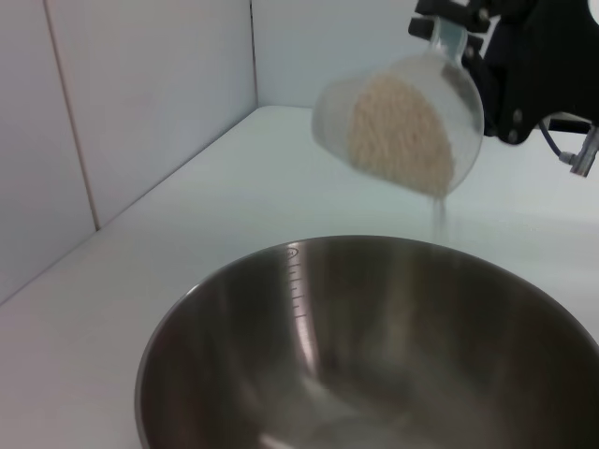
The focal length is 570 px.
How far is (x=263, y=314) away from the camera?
0.359 m

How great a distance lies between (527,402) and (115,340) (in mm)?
282

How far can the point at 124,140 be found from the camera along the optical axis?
1.916 ft

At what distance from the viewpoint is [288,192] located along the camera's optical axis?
0.622 m

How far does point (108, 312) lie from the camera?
454 mm

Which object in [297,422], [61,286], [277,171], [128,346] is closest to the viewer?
[297,422]

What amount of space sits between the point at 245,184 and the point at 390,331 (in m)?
0.311

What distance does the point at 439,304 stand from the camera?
0.366m

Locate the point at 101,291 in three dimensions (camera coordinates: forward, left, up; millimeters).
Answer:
(479, 160, -54)

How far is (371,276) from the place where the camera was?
376 millimetres

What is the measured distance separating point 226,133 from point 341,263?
0.458 metres

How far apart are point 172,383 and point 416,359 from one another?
16.0cm

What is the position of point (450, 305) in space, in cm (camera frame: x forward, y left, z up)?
(36.2, -10.0, -5.0)

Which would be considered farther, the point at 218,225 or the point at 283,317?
the point at 218,225

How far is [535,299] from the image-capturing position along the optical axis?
325 millimetres

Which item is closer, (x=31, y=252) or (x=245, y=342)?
(x=245, y=342)

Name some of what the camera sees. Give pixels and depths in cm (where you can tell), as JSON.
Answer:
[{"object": "thin stream", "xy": [439, 213], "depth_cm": 56.9}, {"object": "cup", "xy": [402, 123]}]

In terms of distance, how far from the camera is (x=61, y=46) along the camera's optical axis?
0.487 meters
